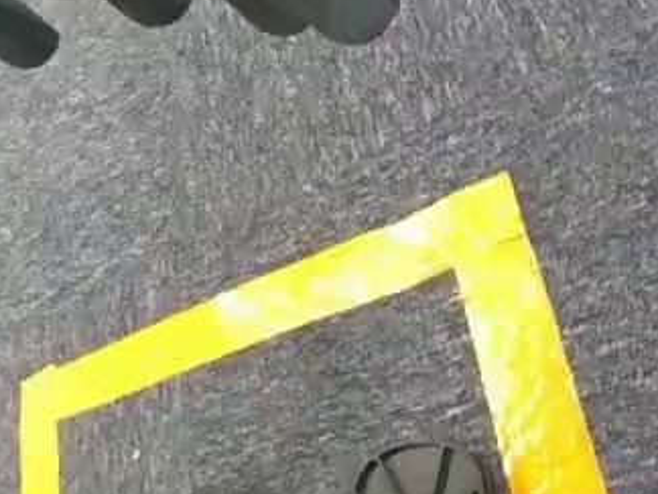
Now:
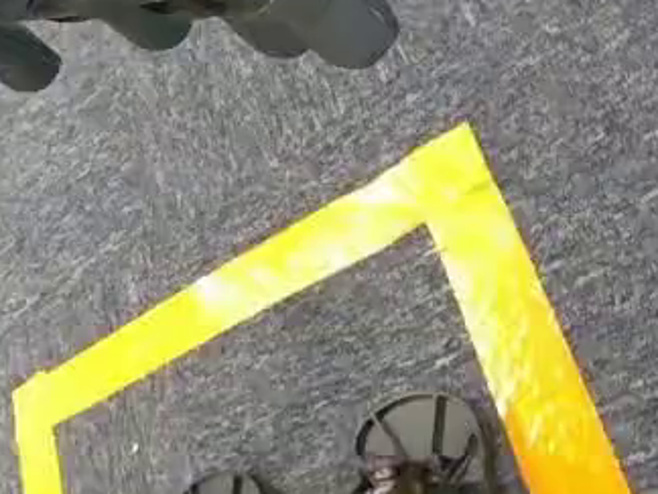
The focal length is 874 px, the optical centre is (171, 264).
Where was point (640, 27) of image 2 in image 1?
out of view
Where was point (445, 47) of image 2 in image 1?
[493, 93]
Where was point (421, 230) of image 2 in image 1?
[448, 275]
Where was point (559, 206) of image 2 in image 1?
[591, 270]
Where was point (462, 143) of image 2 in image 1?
[499, 192]
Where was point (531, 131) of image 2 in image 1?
[571, 189]
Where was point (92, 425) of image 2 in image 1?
[96, 426]
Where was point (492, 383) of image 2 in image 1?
[501, 440]
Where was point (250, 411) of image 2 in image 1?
[255, 434]
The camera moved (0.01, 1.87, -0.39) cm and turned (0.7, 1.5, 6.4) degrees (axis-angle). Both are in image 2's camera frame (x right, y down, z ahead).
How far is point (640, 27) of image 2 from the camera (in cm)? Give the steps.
In image 1: out of view, so can't triangulate
Estimated depth ≈ 53.0 cm
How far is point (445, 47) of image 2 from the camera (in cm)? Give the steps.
In image 1: (493, 93)
Lens distortion: small
Corrected for the turn = (493, 93) rotated by (-0.7, -1.5, -6.4) degrees = (446, 72)
Shift in y = 72 - 47 = 25 px
Pixels from centre = 72 - 264 = -192 px
Depth = (focal length × move down - pixels from centre × move ahead) / shift = (874 × 1.87 - (-192) × (-0.39)) / 25 = (1634.38 - 74.88) / 25 = 1559.5 / 25 = 62.4 cm
